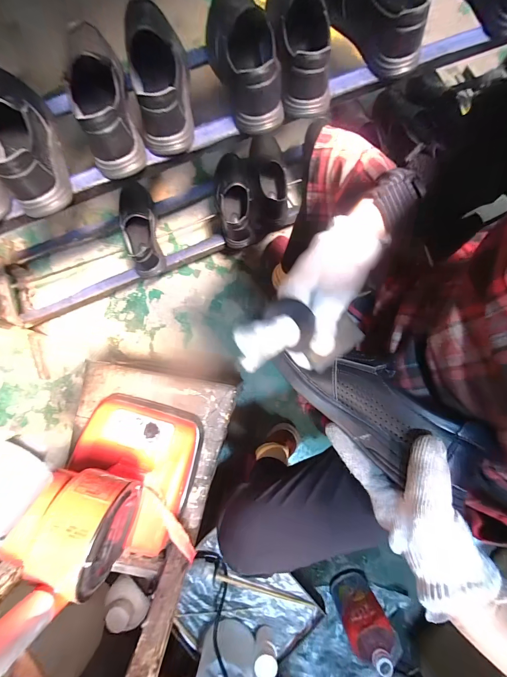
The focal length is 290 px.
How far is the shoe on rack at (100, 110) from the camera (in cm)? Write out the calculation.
Endpoints: (77, 22), (122, 179)
Physical size ≈ 26.3 cm
Size in the image = √((122 - 77)² + (179 - 22)²) = 163 px
Depth = focal length · physical size / size in the image = 290 · 26.3 / 163 = 46.8 cm
